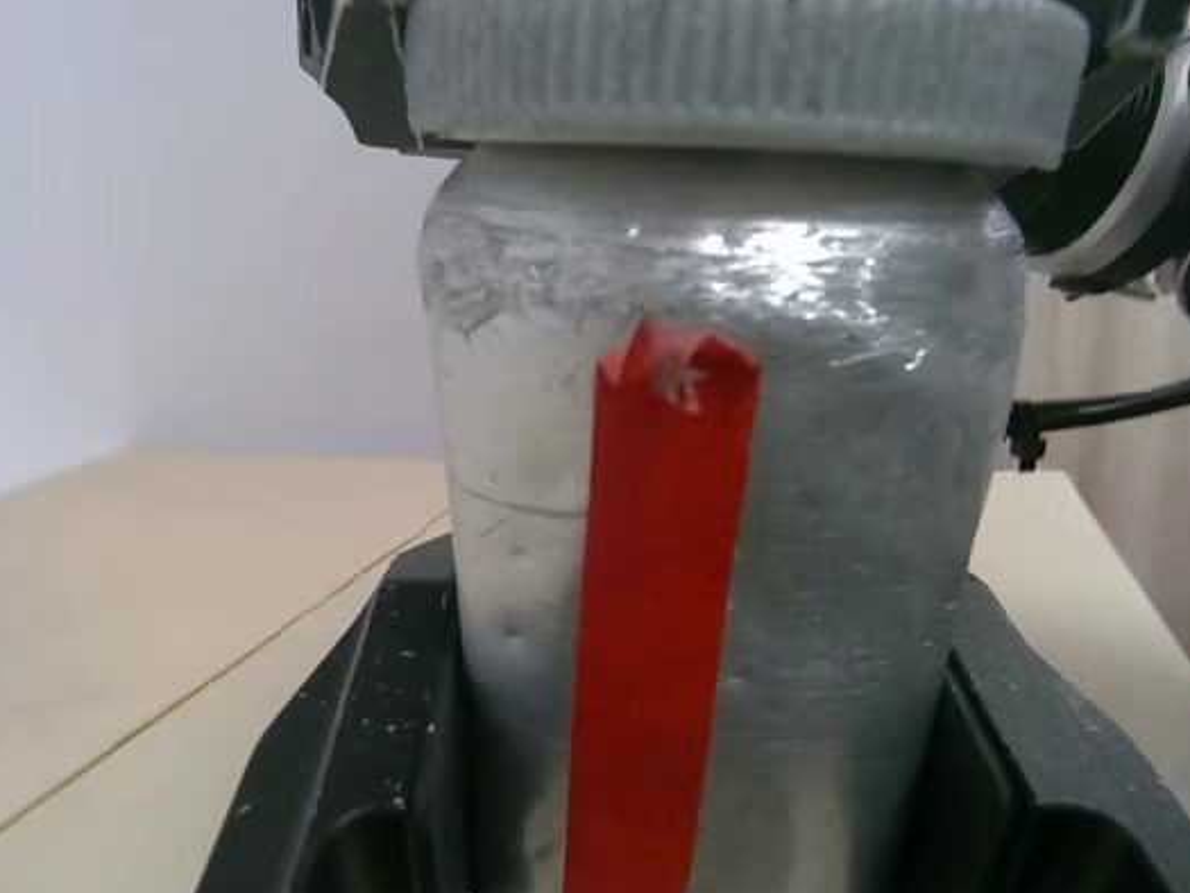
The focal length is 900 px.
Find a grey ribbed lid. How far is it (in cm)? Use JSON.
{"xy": [839, 57], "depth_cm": 5.3}
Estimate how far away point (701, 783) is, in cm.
6.2
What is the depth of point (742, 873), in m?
0.07
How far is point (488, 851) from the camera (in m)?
0.07
